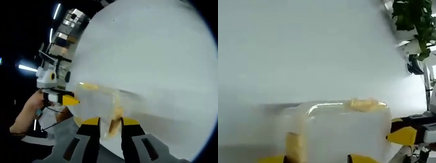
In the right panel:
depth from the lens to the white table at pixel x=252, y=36 0.146m
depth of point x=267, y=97 0.147m
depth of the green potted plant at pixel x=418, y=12 0.433m
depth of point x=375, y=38 0.389m
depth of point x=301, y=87 0.183m
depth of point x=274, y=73 0.160m
